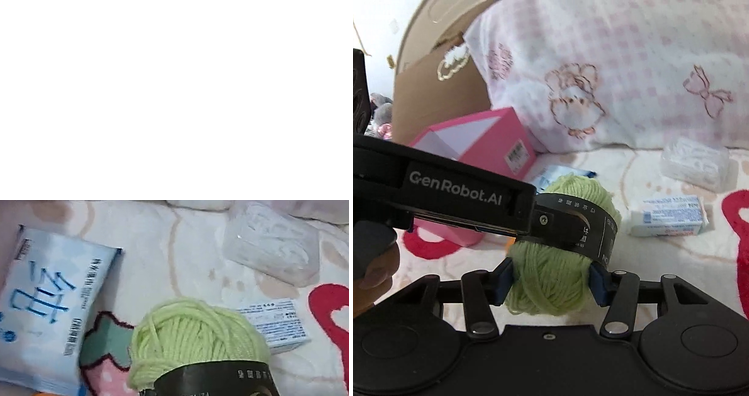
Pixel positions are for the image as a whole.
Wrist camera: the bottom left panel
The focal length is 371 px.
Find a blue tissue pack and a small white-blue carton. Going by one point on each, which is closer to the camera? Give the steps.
Blue tissue pack: at (45, 320), depth ≈ 21.8 cm
Small white-blue carton: at (277, 325), depth ≈ 29.2 cm
Comparison: 21.8 < 29.2
Closer: blue tissue pack
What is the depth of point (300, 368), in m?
0.302
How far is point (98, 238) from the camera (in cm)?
28.5
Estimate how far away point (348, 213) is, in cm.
40.3
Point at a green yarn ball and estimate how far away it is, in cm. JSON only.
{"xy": [198, 335], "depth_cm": 16.8}
